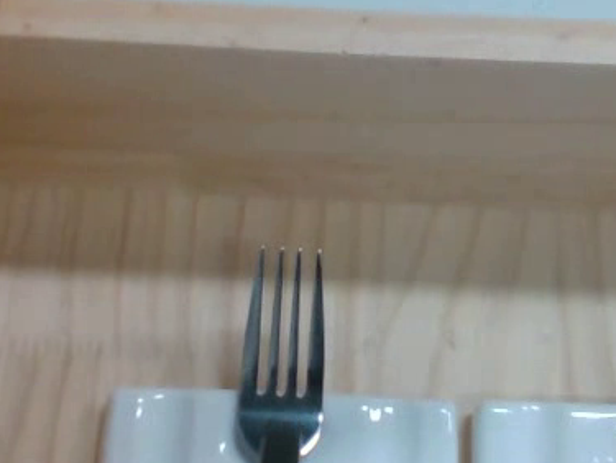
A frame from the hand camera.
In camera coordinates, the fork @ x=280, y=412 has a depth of 31.9 centimetres.
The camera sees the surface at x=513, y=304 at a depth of 34.9 centimetres.
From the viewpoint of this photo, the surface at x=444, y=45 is 28.7 centimetres away.
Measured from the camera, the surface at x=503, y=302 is 35.0 centimetres away.
